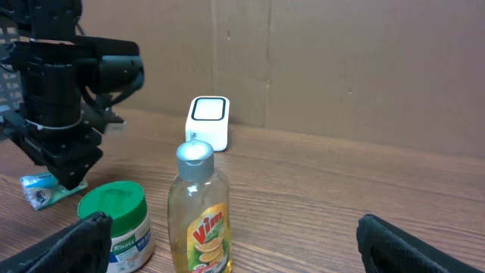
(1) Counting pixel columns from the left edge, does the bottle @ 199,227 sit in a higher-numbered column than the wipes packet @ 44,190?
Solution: yes
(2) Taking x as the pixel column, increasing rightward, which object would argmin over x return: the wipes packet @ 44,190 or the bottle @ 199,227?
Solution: the wipes packet
